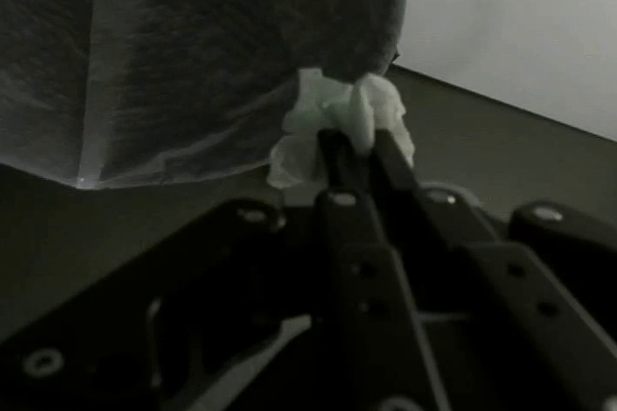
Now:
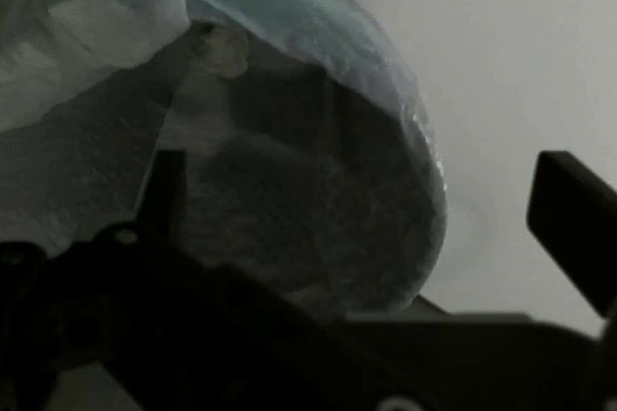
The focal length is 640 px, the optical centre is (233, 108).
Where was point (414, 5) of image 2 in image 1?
out of view
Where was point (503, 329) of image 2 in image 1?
on the gripper
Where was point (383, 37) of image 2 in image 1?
out of view
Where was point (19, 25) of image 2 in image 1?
out of view
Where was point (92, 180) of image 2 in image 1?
[34, 29]
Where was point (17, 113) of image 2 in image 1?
out of view
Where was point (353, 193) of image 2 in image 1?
out of view
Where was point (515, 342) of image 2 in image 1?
on the gripper
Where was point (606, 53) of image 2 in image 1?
out of view
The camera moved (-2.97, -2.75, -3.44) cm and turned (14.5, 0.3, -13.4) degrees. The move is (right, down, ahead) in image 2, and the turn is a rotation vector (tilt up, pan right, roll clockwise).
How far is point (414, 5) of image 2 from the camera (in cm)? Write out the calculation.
In image 1: out of view, so can't triangulate
Depth by eye ~ 56.2 cm
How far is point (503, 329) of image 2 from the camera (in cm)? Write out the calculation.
In image 1: it moves with the camera, so can't triangulate
Depth by eye ~ 9.4 cm
